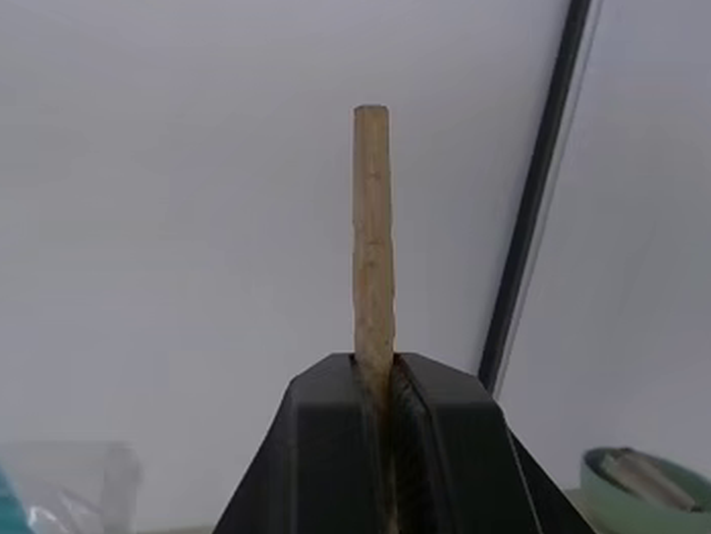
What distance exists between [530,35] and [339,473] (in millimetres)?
755

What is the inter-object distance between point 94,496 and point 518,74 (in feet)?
1.730

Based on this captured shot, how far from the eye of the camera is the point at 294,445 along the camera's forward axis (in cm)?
7.1

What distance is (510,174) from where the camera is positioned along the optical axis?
78.6cm

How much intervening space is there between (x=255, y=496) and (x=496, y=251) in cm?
74.1

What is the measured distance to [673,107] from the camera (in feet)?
2.669

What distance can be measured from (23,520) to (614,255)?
606mm

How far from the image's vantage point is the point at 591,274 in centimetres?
82.0

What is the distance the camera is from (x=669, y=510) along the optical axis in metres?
0.783

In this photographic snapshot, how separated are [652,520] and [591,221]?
0.978ft

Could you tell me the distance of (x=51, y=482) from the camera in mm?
510

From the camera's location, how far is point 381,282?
96 millimetres

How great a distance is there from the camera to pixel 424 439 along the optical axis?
73 mm

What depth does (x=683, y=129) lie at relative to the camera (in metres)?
0.821

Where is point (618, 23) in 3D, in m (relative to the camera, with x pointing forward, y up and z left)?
(0.782, 0.226, -0.243)

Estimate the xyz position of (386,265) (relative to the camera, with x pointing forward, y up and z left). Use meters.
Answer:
(0.097, 0.000, -0.003)

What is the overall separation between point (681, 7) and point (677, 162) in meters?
0.145

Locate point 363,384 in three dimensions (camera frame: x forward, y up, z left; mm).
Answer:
(88, -13, -1)
